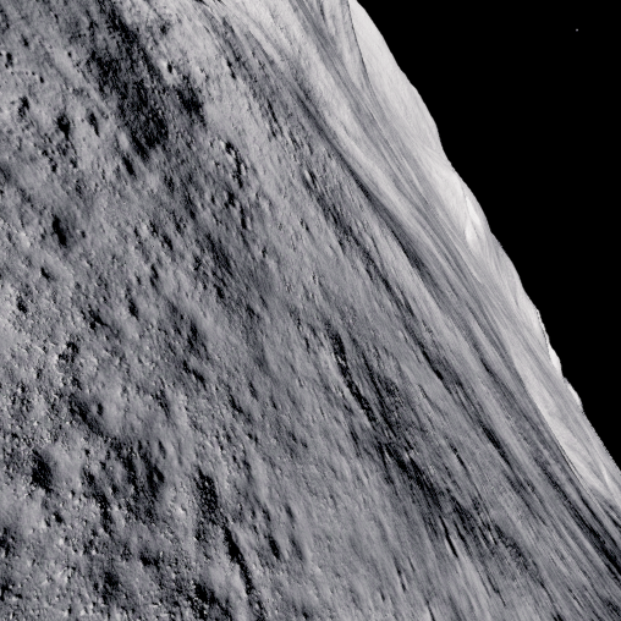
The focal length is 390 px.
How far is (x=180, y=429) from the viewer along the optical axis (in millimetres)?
9040

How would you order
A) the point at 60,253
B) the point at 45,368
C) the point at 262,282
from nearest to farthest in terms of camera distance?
1. the point at 45,368
2. the point at 60,253
3. the point at 262,282

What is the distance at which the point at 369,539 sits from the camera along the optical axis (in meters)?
12.3

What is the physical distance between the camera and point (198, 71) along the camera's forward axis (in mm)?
21053

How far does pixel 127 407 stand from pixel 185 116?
45.9 ft

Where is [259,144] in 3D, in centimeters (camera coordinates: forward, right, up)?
(2333, -310, 1023)

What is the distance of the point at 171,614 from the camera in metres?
6.97

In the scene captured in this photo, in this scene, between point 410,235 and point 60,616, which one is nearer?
point 60,616

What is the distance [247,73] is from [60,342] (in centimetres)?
2848

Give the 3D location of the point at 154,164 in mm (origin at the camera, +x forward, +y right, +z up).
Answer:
(13442, -5451, 5163)

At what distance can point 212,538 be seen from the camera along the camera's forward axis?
828cm

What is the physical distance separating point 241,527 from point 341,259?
18.6 metres

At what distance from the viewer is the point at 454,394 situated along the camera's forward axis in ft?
102

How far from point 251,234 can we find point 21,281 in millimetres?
9972

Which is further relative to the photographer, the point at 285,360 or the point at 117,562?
the point at 285,360

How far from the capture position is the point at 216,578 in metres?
7.92

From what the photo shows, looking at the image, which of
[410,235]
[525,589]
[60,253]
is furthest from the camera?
[410,235]

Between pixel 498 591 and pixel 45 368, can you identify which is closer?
pixel 45 368

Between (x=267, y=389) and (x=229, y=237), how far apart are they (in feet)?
20.5

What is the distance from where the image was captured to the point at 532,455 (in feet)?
145

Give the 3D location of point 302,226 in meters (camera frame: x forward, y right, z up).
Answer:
(22.43, -0.45, 4.95)

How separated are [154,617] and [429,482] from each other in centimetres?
1389

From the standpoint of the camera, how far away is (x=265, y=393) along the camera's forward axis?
12.2 meters
